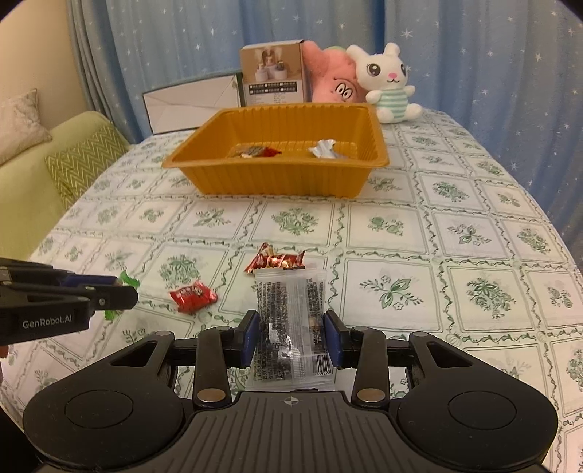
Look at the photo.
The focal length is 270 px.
camera depth of the zigzag cushion at 82,160 = 0.914 meters.
sensor-to-spot at 310,222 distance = 0.292 meters.
farther object (the spot at 518,195 | the spot at 487,120) = The spot at 487,120.
the spot at 244,66 observed depth = 0.490 meters.
